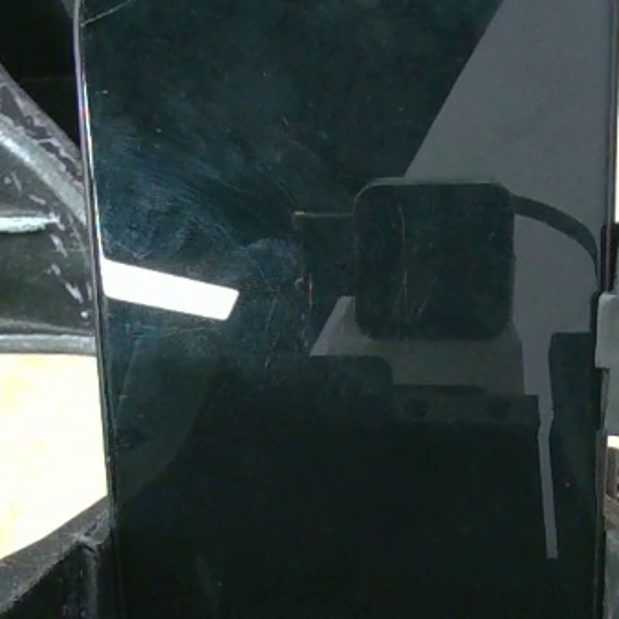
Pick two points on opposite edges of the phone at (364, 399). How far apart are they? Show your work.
Physical size ≈ 6.9 cm
Opposite edges: (103, 399), (601, 399)
Size in pixels = 601 - 103 = 498 px
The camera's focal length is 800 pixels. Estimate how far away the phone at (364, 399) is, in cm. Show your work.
Depth = focal length × physical size / size in pixels = 800 × 6.9 / 498 = 11.1 cm
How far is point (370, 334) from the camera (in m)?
0.108
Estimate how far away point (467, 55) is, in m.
0.101
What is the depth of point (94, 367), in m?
0.522
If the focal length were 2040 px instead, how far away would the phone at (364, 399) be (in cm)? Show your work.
Depth = focal length × physical size / size in pixels = 2040 × 6.9 / 498 = 28.3 cm
